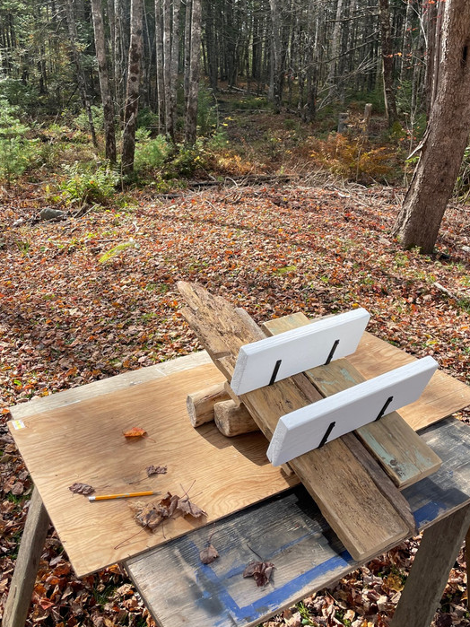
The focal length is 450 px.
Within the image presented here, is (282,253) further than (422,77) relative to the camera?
No

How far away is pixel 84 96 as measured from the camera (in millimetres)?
15748

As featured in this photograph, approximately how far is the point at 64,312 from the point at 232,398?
4.51m

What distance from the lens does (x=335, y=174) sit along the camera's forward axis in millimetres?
12328

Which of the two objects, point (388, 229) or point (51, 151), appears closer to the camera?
point (388, 229)

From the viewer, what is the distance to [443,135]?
625 cm

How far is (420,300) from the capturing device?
6038 millimetres

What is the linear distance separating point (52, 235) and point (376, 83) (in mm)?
26211

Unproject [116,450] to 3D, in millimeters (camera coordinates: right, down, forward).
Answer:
(-506, 581, 1960)

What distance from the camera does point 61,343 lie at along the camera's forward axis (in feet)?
17.3

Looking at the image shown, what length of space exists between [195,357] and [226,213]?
22.3ft

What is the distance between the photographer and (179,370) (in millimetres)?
2541

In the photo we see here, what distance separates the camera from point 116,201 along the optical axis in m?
10.2

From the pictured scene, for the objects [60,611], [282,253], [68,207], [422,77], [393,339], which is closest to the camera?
[60,611]

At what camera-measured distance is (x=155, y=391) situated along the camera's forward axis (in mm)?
2351

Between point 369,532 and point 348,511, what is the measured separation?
91mm

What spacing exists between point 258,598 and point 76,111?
75.2 ft

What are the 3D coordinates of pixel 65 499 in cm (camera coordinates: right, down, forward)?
(-63, 69, 174)

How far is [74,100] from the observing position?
22093 mm

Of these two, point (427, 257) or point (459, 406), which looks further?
point (427, 257)

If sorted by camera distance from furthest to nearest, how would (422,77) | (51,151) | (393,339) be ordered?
(422,77) → (51,151) → (393,339)

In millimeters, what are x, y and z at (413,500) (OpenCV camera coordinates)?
(726, 757, 1876)

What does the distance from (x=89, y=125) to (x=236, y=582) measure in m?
16.7
